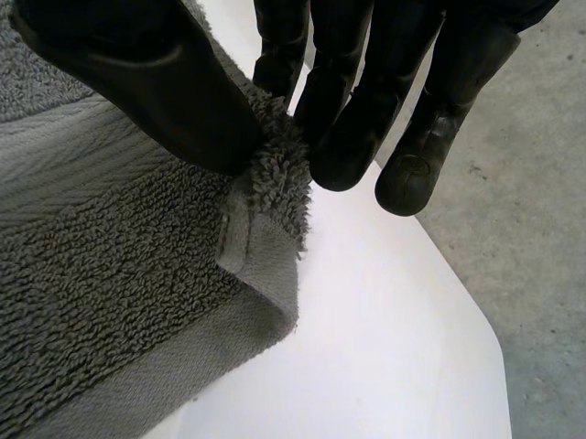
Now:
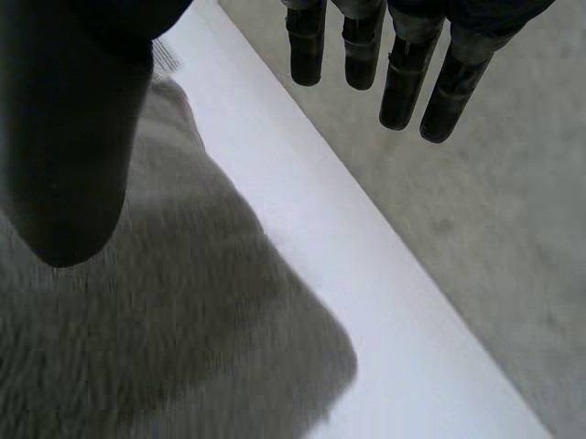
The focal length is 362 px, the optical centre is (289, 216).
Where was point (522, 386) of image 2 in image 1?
[440, 238]
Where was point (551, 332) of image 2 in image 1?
[473, 180]
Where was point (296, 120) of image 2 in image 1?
out of view
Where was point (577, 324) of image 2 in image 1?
[498, 168]
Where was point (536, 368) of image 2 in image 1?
[455, 218]
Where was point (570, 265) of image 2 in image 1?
[498, 103]
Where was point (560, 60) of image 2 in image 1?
out of view
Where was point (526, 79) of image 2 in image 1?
out of view
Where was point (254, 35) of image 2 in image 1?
out of view
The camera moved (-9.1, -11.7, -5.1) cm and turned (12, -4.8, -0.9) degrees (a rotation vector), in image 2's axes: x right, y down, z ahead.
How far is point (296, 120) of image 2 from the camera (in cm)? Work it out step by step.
Match in image 1: out of view, so can't triangulate
Depth by eye ≈ 65.7 cm
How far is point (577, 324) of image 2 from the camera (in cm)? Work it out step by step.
Match in image 1: (498, 168)
Lens distortion: small
Without the rotation = (498, 168) rotated by (-12, 4.8, 0.9) degrees = (540, 247)
Shift in y = 247 − 324 = -77 px
Pixels from centre = 247 − 216 = 31 px
Depth = (focal length × move down − pixels from centre × move ahead) ÷ shift = (362 × (-11.7) − 31 × (-5.1)) ÷ (-77) = (-4235.4 − (-158.1)) ÷ (-77) = -4077.3 ÷ (-77) = 53.0 cm
